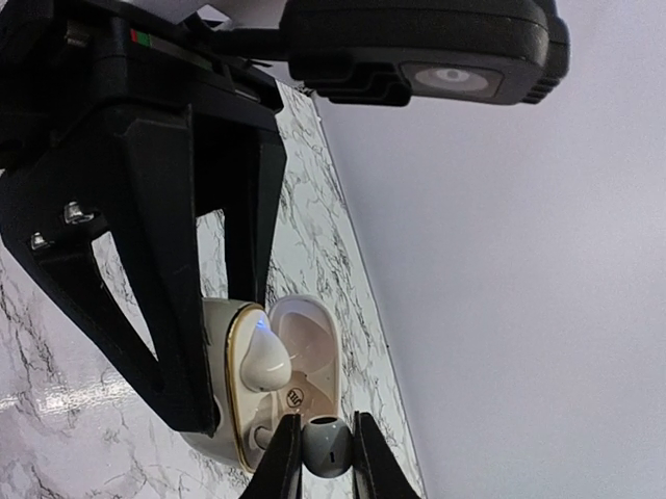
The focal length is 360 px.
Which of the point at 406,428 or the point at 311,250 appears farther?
the point at 406,428

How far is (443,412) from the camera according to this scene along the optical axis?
66.4cm

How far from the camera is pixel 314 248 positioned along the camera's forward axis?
61.0cm

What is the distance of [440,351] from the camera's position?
0.68m

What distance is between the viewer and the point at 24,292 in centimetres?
22.6

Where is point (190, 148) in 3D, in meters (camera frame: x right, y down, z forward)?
(-0.027, -0.020, 0.069)

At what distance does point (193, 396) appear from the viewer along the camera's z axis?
0.251ft

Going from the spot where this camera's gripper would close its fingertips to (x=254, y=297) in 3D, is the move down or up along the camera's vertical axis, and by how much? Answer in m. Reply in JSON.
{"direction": "up", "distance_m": 0.037}

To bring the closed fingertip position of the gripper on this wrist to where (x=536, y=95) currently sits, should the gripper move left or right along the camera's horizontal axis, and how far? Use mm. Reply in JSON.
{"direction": "right", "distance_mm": 44}

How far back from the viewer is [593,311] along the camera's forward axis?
520 mm

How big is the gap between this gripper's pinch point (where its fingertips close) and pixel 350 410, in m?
0.49

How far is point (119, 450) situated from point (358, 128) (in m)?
0.76

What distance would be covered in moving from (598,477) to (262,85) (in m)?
0.85

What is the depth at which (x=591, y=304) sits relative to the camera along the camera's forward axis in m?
0.52

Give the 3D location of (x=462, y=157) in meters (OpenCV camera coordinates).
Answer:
(0.276, -0.178, 0.665)

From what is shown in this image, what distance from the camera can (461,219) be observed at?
0.67 metres

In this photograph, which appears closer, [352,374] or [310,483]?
[310,483]

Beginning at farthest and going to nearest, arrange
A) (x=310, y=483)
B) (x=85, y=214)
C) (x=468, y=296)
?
(x=468, y=296) → (x=310, y=483) → (x=85, y=214)

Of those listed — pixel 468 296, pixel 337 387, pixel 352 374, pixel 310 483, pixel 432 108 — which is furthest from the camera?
pixel 432 108

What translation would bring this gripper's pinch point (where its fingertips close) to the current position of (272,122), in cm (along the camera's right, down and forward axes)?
(-1.8, -9.3, 1.8)

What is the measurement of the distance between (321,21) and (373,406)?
0.63 m

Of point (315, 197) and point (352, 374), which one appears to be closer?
point (352, 374)

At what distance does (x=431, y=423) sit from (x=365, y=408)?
0.21m

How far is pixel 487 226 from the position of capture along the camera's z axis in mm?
637

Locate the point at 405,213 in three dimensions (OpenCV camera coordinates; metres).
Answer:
(0.168, -0.069, 0.728)

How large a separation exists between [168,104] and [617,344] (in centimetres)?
74.1

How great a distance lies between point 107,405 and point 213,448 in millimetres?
249
